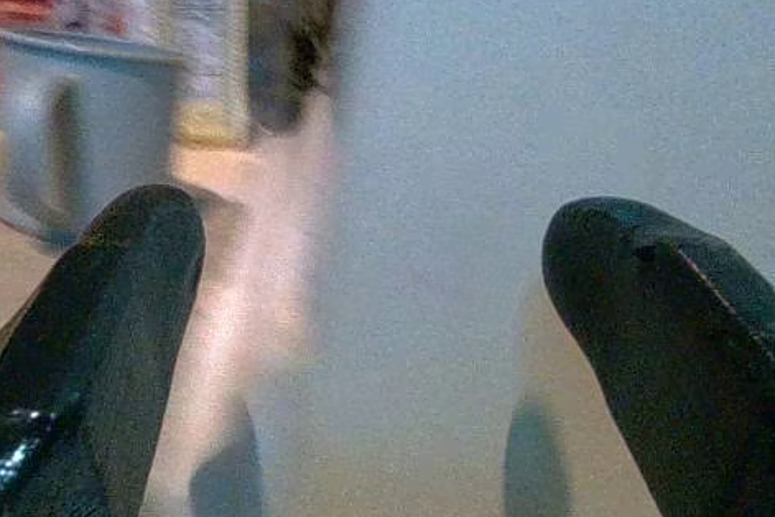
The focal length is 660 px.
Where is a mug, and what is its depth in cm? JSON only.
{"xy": [84, 99], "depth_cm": 25.0}
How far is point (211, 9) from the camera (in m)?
0.46
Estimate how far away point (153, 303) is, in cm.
7.7
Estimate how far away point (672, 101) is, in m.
0.12
